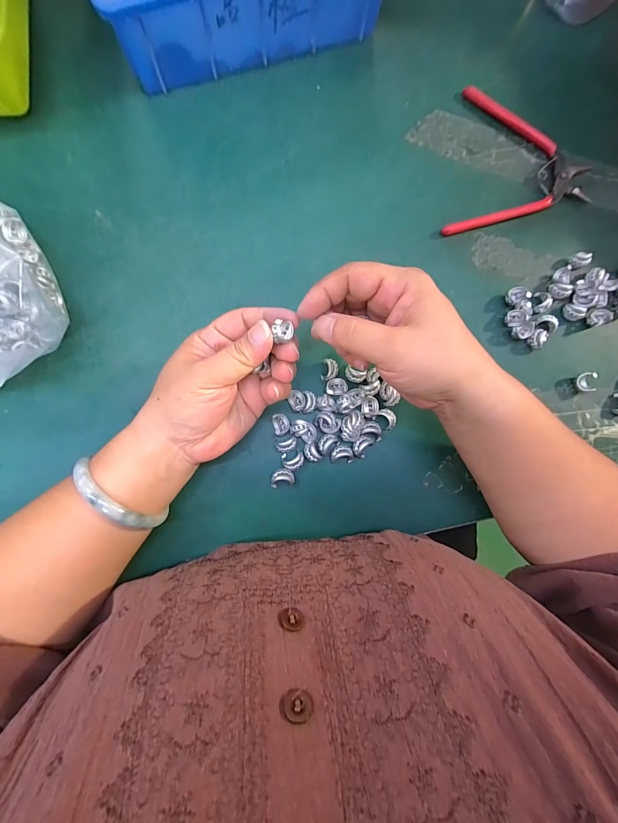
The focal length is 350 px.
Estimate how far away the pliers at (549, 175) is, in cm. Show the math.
Edges: (462, 90), (588, 200)
True span across the line of sight ≈ 15.3 cm
Apparent span = sqrt((588 - 462)^2 + (200 - 90)^2) = 167 px
Distance = focal length * true span / apparent span = 350 * 15.3 / 167 = 32.1 cm
